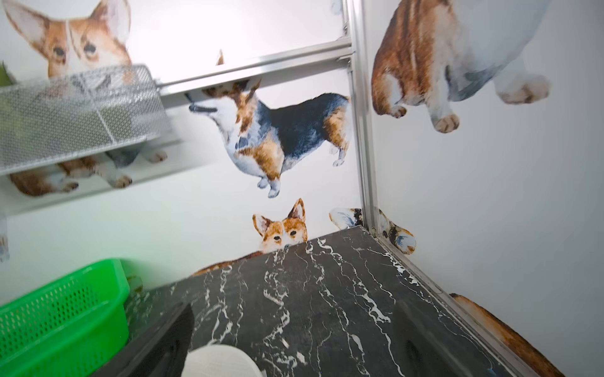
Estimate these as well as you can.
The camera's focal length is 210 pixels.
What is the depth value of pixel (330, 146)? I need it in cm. about 56.7 centimetres
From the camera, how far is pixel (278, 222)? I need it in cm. about 60.1 centimetres
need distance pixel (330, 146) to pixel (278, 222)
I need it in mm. about 245 millimetres
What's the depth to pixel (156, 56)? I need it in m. about 0.440 metres
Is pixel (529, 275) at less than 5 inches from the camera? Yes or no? no
